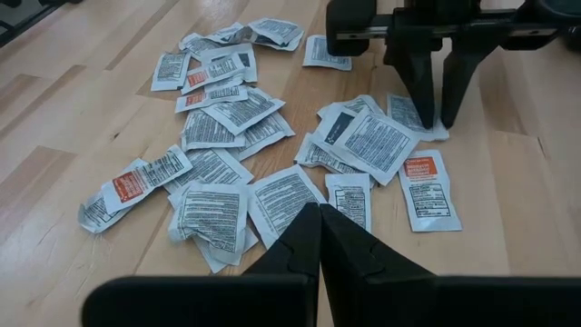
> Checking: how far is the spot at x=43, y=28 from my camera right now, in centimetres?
34.1 centimetres.
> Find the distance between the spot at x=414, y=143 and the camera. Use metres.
0.219 metres.
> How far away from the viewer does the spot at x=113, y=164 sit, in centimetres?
22.3 centimetres.
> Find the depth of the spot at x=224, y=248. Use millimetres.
181 millimetres.
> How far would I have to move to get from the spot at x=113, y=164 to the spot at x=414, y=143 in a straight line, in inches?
9.0 inches.
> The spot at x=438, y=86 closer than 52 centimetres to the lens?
Yes.
